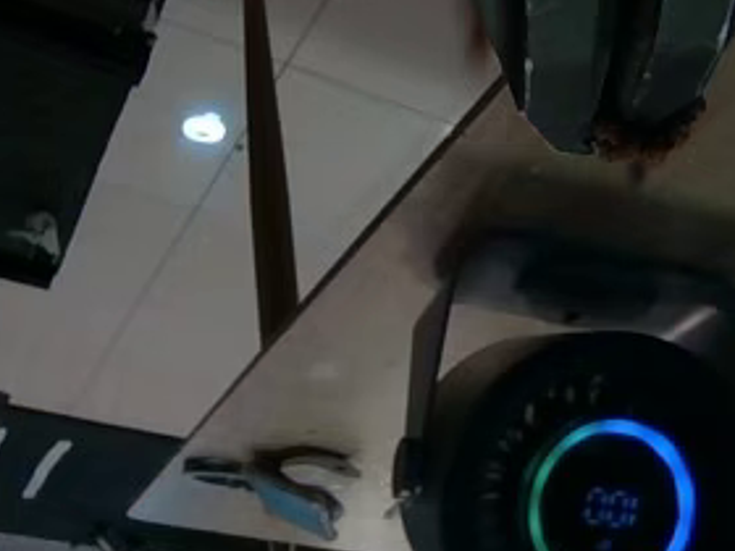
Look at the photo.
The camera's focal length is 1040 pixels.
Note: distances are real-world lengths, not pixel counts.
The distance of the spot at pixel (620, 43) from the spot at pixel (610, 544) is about 0.307 m.
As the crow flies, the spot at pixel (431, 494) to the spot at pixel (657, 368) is 0.091 m.
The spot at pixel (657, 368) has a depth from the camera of 0.359 m.
